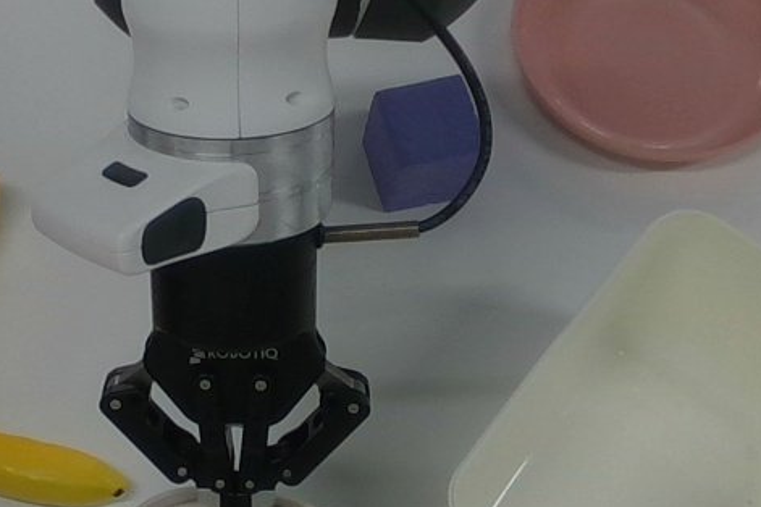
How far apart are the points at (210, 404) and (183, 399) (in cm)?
1.6
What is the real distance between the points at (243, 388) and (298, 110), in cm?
14.5
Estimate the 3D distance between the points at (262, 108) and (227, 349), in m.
0.112
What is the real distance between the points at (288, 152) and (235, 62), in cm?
4.4
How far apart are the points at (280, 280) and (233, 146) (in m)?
0.070
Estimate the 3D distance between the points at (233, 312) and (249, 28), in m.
0.126
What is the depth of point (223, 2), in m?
0.546
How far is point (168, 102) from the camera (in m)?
0.576
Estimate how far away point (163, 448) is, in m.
0.682
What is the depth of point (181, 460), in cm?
68.5
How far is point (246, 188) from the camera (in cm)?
57.9
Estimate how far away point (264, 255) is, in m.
0.611
